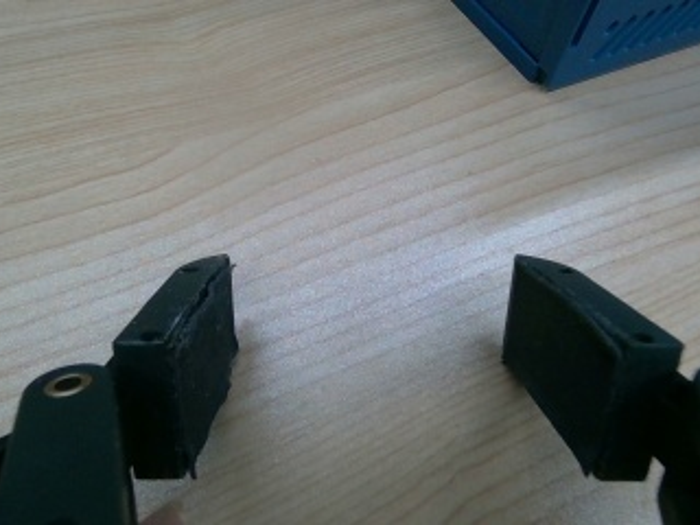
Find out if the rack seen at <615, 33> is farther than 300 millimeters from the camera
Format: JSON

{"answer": false}

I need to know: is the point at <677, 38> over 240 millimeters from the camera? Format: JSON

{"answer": false}

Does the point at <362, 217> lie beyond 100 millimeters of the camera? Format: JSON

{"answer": true}

